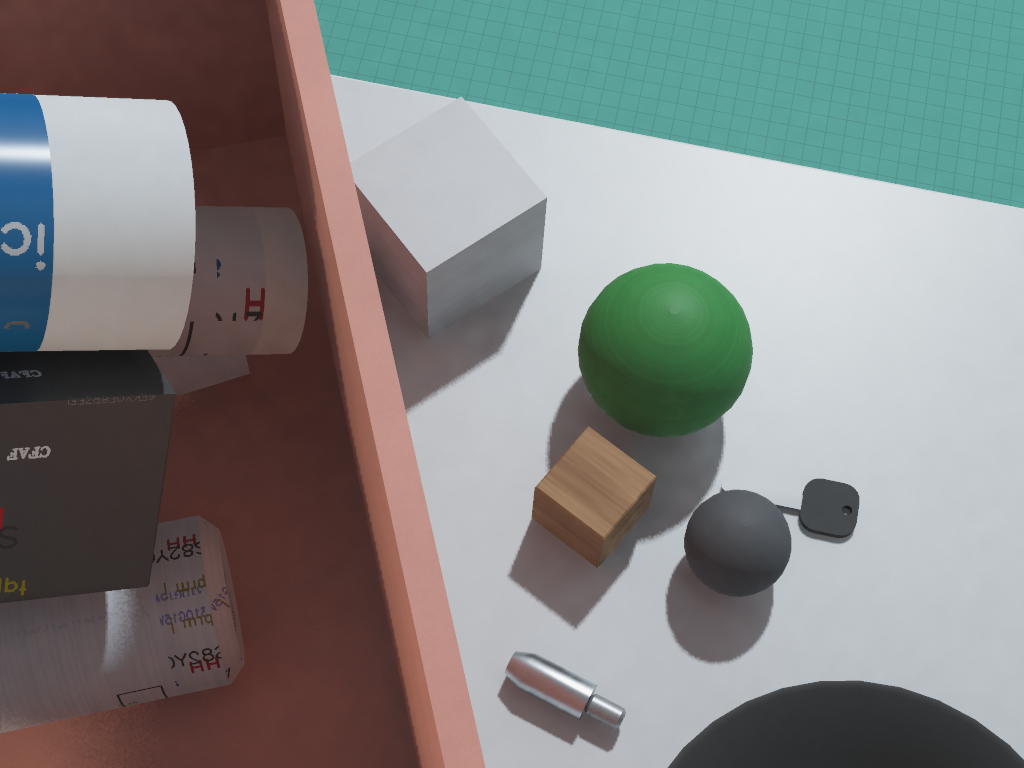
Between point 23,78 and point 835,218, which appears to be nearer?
point 23,78

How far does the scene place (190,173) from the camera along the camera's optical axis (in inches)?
20.64

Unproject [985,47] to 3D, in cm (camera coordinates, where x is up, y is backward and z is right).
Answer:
(29.9, -161.8, 42.1)

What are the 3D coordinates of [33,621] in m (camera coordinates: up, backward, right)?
(-0.080, -0.614, -0.161)

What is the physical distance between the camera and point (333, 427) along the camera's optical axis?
0.713m

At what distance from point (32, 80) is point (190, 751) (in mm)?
261

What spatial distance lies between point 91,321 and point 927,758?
33.6 centimetres

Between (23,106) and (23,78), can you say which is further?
(23,78)

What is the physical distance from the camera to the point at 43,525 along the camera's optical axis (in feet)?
1.822

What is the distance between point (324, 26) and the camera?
5.277 feet

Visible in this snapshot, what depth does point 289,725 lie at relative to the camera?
26.08 inches

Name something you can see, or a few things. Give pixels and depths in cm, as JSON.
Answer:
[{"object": "key", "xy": [815, 505], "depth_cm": 70.4}, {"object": "ball", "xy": [737, 543], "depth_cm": 65.9}]

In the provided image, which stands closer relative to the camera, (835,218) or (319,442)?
(319,442)

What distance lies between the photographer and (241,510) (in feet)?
2.287

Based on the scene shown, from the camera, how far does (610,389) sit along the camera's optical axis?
26.65 inches

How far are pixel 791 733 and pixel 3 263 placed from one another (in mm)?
326

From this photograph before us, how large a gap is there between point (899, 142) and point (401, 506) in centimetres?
118.8

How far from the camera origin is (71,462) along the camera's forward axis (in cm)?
54.8
